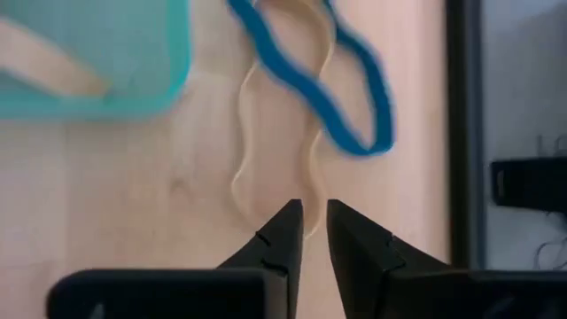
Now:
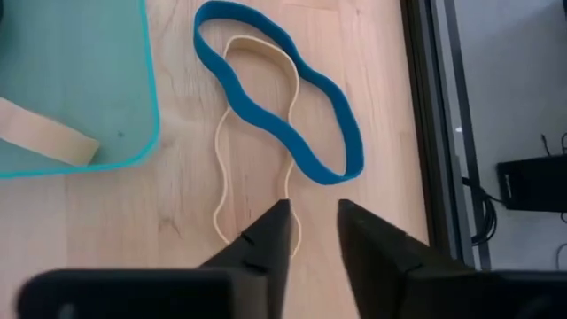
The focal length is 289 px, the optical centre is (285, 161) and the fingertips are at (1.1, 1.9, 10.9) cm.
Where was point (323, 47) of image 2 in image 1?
[361, 6]
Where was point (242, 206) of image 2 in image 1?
[263, 174]
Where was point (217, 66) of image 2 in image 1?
[247, 13]
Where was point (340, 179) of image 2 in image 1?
[369, 152]
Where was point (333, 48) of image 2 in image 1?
[371, 8]
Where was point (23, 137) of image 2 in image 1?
[22, 62]
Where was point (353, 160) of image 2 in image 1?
[384, 134]
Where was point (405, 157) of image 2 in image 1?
[434, 137]
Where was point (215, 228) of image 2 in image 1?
[233, 195]
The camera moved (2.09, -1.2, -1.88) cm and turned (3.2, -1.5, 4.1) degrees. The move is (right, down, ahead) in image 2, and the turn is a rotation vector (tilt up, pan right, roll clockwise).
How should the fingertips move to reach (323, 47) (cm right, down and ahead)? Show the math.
Match in image 1: (361, 6)
Lens distortion: small
Corrected for the turn = (361, 6) rotated by (-3.2, 1.5, -4.1) degrees = (356, 20)
Shift in x = 356 - 323 = 33 px
Pixels from centre = 356 - 285 = 71 px
Depth = (focal length * move right - pixels from centre * move ahead) / shift = (289 * 2.09 - 71 * (-1.88)) / 33 = (604.01 - (-133.48)) / 33 = 737.49 / 33 = 22.3 cm
Right of the camera = (x - centre x) * depth / focal length = (323 - 285) * 22.3 / 289 = 2.9 cm
Down from the camera = (y - centre y) * depth / focal length = (47 - 161) * 22.3 / 289 = -8.8 cm
Offset = (right, down, depth) - fingertips = (2.9, -8.8, 22.3) - (1.1, 1.9, 10.9) = (1.8, -10.7, 11.4) cm
Between the fingers? no
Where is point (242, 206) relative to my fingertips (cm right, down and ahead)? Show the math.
Match in image 1: (263, 174)
Lens distortion: small
Corrected for the turn = (263, 174) rotated by (-3.2, 1.5, -4.1) degrees = (272, 191)
Shift in x = 272 - 242 = 30 px
Pixels from centre = 272 - 285 = -13 px
Depth = (focal length * move right - pixels from centre * move ahead) / shift = (289 * 2.09 - (-13) * (-1.88)) / 30 = (604.01 - 24.44) / 30 = 579.57 / 30 = 19.3 cm
Right of the camera = (x - centre x) * depth / focal length = (242 - 285) * 19.3 / 289 = -2.9 cm
Down from the camera = (y - centre y) * depth / focal length = (206 - 161) * 19.3 / 289 = 3.0 cm
Offset = (right, down, depth) - fingertips = (-2.9, 3.0, 19.3) - (1.1, 1.9, 10.9) = (-4.0, 1.1, 8.4) cm
Between the fingers? no
